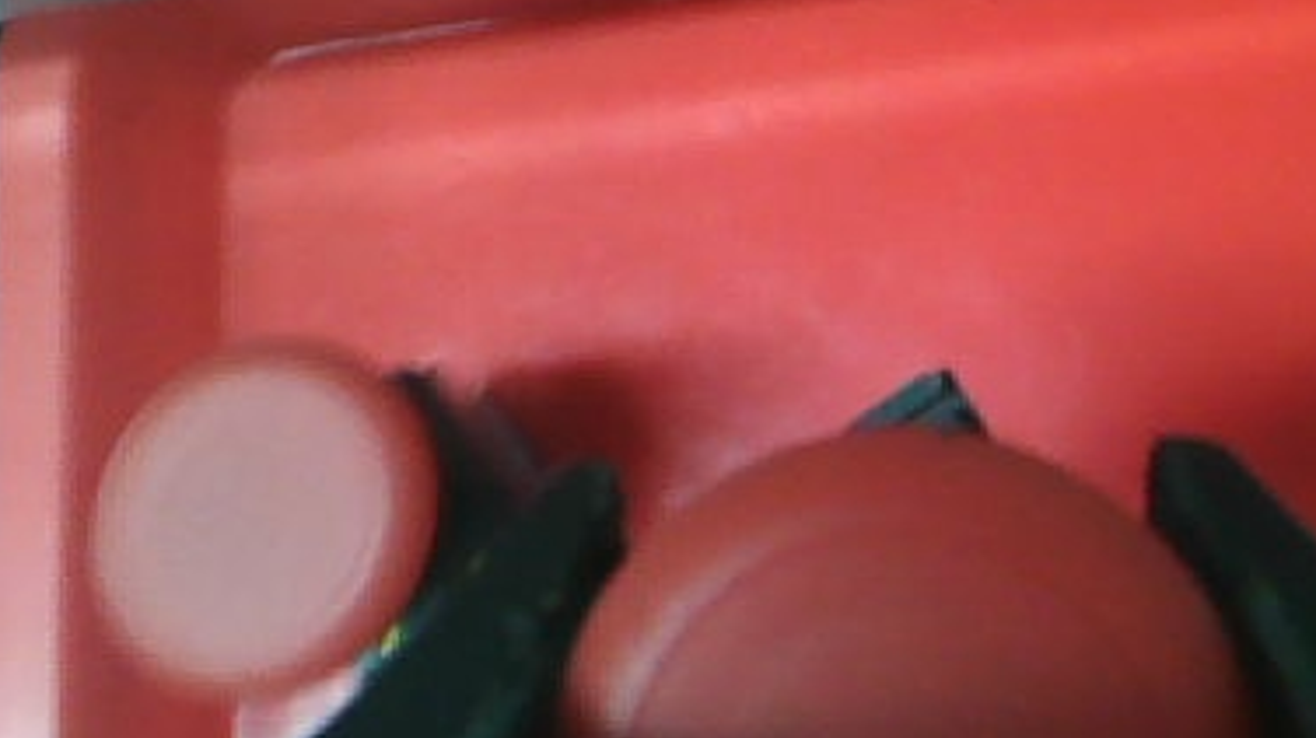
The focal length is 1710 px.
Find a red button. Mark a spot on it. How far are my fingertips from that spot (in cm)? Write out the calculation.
Where the fingertips would meet: pixel (908, 585), depth ≈ 11.7 cm
Red button: pixel (267, 491), depth ≈ 16.9 cm
Forward = object depth - fingertip depth = 16.9 - 11.7 = 5.2 cm
Right of the fingertips ≈ -6.2 cm
Down from the fingertips ≈ 0.5 cm
Total distance = sqrt(forward^2 + right^2 + down^2) = sqrt(5.2^2 + (-6.2)^2 + 0.5^2) = 8.1 cm
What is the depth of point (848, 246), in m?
0.248
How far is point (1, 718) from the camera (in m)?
0.210
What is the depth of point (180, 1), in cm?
24.2
